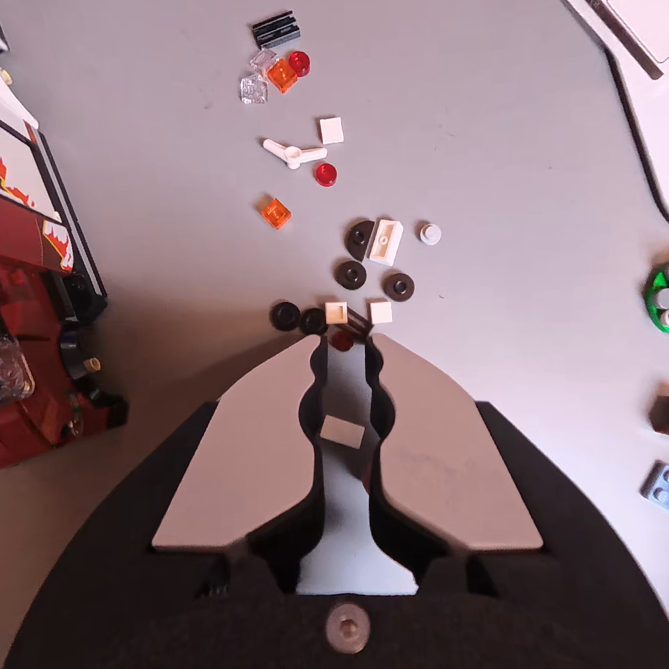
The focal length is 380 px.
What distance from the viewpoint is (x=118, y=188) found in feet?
0.496

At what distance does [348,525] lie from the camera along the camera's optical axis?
0.470 feet

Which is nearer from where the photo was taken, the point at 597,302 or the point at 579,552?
the point at 579,552

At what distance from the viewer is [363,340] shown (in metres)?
0.147

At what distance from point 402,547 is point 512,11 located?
0.194 meters

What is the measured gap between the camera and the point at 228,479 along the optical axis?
0.073 metres

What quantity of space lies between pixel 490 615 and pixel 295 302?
0.389ft

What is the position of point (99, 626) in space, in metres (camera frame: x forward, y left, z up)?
(0.051, 0.033, -0.041)

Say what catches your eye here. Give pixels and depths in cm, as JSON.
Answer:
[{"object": "pale square tile", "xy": [341, 433], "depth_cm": 14.2}, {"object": "grey table", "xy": [507, 206], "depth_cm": 15.0}, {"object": "dark red round stud", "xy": [341, 340], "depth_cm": 14.6}]

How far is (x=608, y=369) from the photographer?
0.146 meters

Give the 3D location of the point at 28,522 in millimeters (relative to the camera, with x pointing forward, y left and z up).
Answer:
(144, 118, -74)

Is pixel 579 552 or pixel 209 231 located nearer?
pixel 579 552

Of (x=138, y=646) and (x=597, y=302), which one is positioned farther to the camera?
(x=597, y=302)

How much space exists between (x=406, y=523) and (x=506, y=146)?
5.82 inches

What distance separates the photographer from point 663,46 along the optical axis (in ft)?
0.477

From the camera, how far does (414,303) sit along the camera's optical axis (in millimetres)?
148

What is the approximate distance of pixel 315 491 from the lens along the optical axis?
0.070 meters

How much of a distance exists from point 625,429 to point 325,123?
168 mm
